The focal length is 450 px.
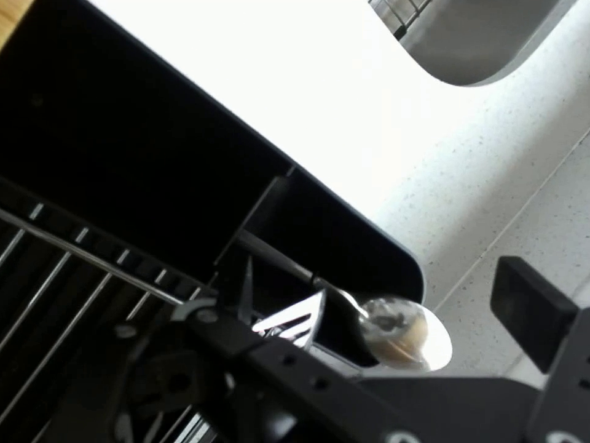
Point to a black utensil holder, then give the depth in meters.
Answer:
(123, 154), 0.154 meters

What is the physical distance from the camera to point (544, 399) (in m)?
0.078

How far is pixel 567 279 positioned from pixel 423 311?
28.4cm

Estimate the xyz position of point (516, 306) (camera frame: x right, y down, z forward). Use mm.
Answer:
(71, 27, 145)

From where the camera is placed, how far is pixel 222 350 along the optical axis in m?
0.099

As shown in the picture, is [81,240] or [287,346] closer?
[287,346]

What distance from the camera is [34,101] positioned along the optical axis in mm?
139

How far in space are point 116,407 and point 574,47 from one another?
523 mm

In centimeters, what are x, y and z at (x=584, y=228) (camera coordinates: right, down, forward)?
(27.8, 0.7, 43.8)

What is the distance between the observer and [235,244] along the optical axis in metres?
0.179

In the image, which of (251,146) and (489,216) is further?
(489,216)

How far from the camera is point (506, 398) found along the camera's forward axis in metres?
0.089

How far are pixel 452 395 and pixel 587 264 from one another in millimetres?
402

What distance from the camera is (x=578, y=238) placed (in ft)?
1.432

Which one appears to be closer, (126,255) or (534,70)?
(126,255)

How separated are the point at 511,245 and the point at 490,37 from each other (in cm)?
22.8

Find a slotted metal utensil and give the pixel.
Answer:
(298, 316)

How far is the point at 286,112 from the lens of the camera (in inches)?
14.17

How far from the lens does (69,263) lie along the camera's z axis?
249mm
